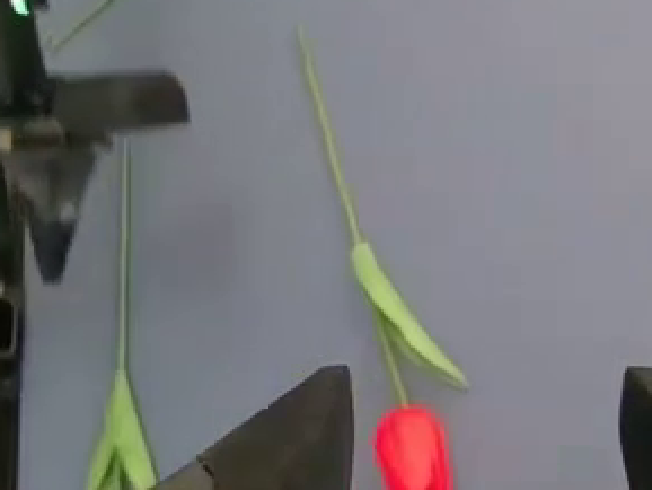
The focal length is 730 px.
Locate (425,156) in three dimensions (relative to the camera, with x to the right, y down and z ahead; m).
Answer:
(0.058, -0.050, 0.415)

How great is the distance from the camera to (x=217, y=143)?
505 millimetres

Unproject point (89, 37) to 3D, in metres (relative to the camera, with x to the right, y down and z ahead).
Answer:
(-0.192, -0.170, 0.636)

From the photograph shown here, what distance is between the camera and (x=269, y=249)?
441mm

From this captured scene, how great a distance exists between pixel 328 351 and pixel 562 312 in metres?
0.125

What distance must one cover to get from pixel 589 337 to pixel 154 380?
250 mm

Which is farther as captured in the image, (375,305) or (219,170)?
(219,170)

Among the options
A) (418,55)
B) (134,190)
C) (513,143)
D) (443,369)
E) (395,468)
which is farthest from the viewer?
(134,190)

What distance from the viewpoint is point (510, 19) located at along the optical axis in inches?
16.97

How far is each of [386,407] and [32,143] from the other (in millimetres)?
205

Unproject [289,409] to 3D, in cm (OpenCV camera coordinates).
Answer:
(-0.4, 2.0, 8.9)

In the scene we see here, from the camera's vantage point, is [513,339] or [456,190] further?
[456,190]

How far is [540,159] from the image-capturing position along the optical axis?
0.377m

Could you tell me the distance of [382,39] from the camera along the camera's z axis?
18.67 inches

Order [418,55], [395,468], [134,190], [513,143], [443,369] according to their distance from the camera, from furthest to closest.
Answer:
[134,190], [418,55], [513,143], [443,369], [395,468]

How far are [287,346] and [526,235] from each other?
142 mm

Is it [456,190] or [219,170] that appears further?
[219,170]

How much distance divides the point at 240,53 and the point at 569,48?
9.43 inches

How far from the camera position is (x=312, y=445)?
79 mm

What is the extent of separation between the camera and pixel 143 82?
0.336m

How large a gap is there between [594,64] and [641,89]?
32 mm

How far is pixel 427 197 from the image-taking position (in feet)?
1.319

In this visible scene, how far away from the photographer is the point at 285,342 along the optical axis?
1.328 feet
